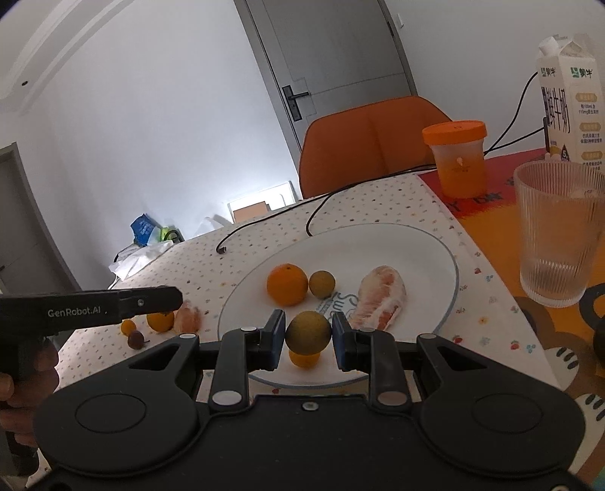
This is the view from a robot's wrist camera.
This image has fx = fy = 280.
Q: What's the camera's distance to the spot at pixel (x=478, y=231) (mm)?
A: Maybe 291 mm.
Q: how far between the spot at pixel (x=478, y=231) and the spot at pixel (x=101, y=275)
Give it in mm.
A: Straight line: 2962 mm.
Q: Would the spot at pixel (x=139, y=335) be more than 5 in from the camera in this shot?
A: yep
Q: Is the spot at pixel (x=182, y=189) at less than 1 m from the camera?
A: nope
